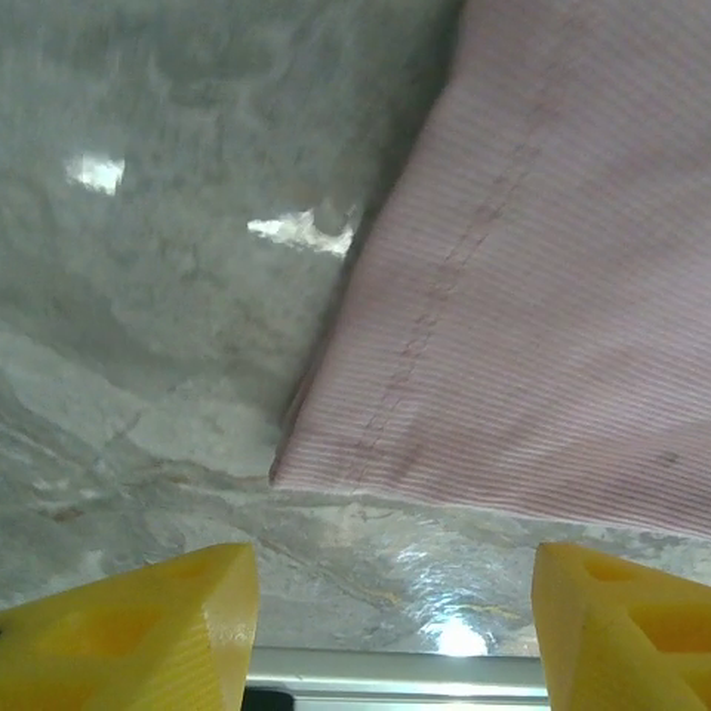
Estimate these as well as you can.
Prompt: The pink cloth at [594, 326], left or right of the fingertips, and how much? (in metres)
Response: The horizontal offset in the image from the tool tip to the pink cloth at [594, 326] is 0.039 metres right.

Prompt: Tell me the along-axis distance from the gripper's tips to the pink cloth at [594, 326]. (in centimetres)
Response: The fingertips would come level with the pink cloth at [594, 326] after a forward move of 3.6 centimetres.

